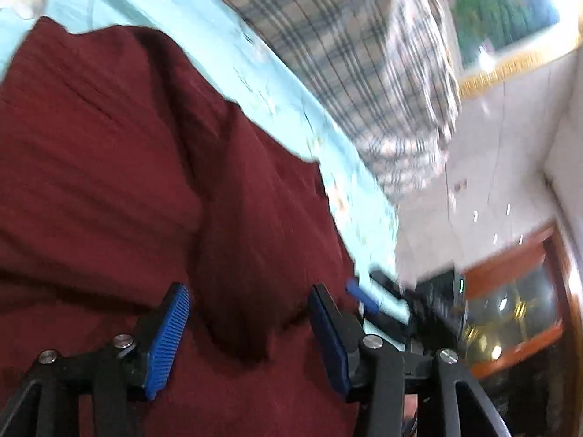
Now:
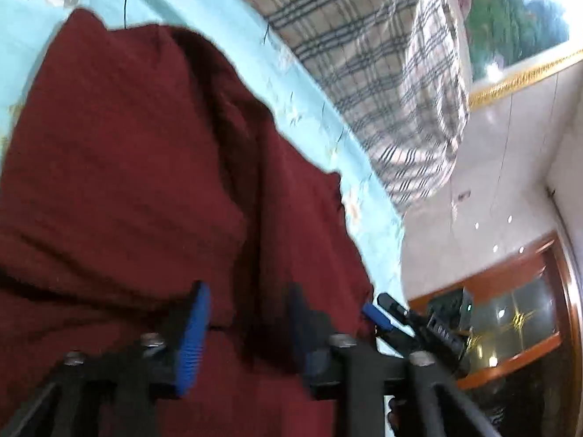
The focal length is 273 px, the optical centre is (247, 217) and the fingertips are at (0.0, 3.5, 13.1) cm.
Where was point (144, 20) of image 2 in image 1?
[108, 23]
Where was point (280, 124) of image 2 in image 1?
[253, 117]
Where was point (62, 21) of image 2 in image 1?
[27, 31]
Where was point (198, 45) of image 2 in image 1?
[159, 43]
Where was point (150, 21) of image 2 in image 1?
[113, 23]
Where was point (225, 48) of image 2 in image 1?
[187, 44]
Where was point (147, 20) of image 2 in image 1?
[111, 23]
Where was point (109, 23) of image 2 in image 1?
[74, 29]
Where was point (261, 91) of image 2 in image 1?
[229, 85]
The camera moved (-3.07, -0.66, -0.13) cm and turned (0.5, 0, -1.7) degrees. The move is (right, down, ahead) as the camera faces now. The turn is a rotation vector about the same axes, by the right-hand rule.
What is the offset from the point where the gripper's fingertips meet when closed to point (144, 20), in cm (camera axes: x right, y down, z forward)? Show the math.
In image 1: (108, 23)
Lens distortion: too large to triangulate
Depth by eye ≈ 17.6 cm
Right of the camera ≈ -8.9 cm
Down from the camera ≈ -17.0 cm
From the fingertips = (right, down, depth) - fingertips = (-8.9, -17.0, 17.6) - (0.0, 3.5, 13.1) = (-8.9, -20.5, 4.5) cm
Is that point where the fingertips would close? no
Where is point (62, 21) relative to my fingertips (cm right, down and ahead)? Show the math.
In image 1: (27, 31)
Lens distortion: too large to triangulate
Depth by eye ≈ 11.6 cm
Right of the camera ≈ -12.7 cm
Down from the camera ≈ -13.5 cm
From the fingertips = (right, down, depth) - fingertips = (-12.7, -13.5, 11.6) - (0.0, 3.5, 13.1) = (-12.7, -17.0, -1.5) cm
Is that point where the fingertips would close? no
